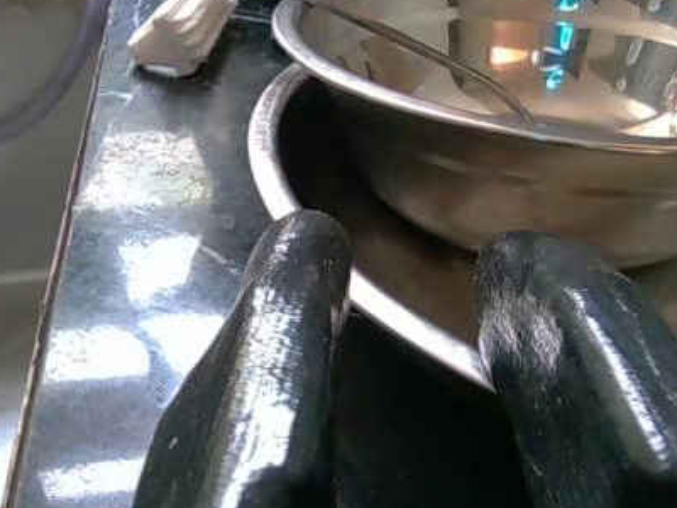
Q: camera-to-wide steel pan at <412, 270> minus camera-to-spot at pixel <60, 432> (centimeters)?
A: around 5.1 centimetres
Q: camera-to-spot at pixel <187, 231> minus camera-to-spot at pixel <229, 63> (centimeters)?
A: around -10.3 centimetres
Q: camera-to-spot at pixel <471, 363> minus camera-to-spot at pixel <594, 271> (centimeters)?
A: around 2.4 centimetres
